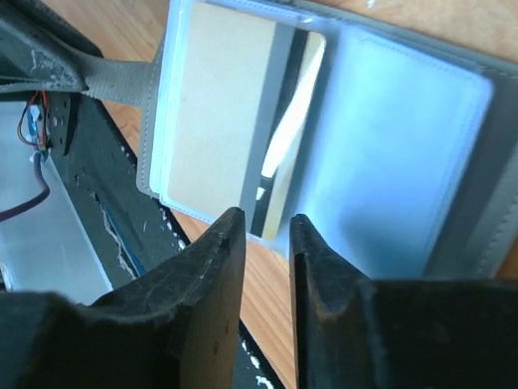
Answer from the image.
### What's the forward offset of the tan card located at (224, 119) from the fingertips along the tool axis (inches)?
1.6 inches.

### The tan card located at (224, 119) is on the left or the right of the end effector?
Left.

